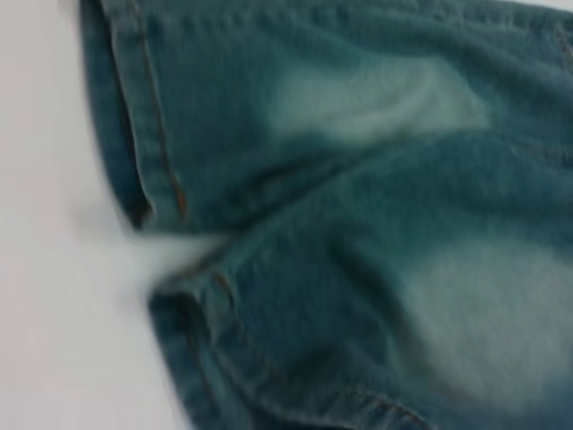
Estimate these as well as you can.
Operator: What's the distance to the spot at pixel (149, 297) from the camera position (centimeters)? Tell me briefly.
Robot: The spot at pixel (149, 297) sits about 24.1 cm away.
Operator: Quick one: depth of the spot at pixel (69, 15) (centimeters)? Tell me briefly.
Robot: Approximately 29.2 cm.
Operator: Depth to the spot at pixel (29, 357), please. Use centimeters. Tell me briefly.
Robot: Depth: 21.4 cm.
